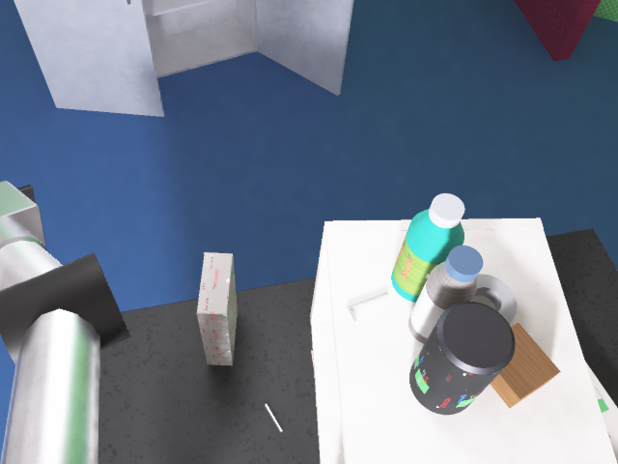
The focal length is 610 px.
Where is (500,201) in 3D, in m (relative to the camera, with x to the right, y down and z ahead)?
(0.683, -0.108, 2.198)

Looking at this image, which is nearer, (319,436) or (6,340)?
(6,340)

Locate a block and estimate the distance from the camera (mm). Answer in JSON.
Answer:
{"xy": [523, 369], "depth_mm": 599}

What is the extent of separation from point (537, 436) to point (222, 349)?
41.3 centimetres

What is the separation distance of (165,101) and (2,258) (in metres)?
2.024

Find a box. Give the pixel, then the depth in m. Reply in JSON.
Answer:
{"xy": [217, 308], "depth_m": 0.739}

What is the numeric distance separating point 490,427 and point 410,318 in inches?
5.04

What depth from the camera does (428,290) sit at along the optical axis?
1.881 feet

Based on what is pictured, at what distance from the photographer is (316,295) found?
2.761 ft

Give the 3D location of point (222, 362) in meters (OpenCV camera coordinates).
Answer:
(-0.124, 0.186, 0.870)

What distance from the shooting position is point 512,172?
2.274 metres

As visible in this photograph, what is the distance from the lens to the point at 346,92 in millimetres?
2446

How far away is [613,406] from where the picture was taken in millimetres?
849

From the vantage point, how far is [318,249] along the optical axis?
6.692 ft

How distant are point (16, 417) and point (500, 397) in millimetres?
455

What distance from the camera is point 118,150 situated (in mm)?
2214

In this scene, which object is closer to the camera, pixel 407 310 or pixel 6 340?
pixel 6 340

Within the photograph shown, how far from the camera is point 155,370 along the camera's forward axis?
87.0 cm

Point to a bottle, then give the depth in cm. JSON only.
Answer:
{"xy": [428, 245], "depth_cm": 57.9}
